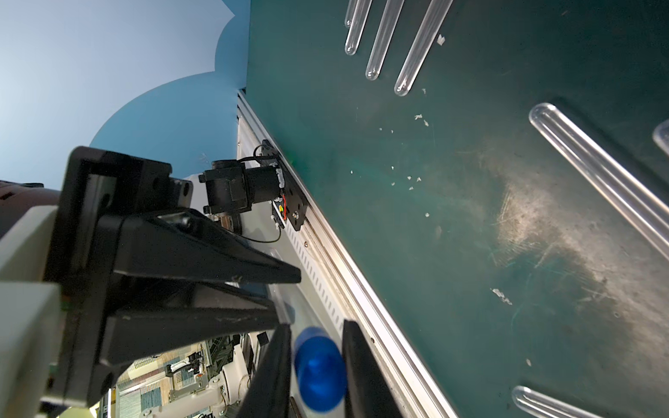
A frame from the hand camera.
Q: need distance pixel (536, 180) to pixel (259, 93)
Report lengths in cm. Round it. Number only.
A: 52
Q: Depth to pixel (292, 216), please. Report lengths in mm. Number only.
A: 505
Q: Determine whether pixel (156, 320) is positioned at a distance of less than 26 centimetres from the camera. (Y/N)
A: Y
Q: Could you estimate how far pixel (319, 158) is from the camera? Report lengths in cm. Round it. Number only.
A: 42
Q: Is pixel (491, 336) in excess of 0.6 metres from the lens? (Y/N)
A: N
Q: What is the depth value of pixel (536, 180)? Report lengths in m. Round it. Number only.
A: 0.20
